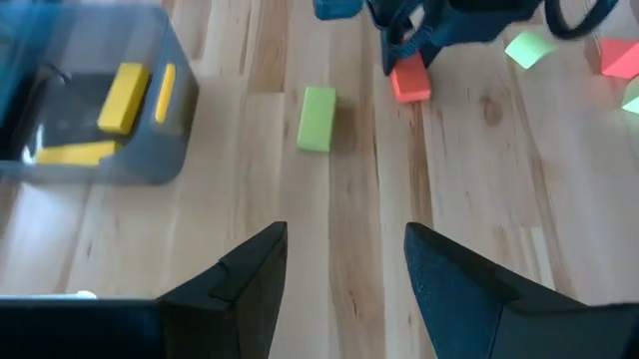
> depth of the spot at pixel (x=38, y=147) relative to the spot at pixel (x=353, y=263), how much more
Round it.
5 centimetres more distance.
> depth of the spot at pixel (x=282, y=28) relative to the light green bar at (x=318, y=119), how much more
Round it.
5 centimetres more distance.
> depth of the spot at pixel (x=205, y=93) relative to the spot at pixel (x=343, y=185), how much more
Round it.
4 centimetres more distance.
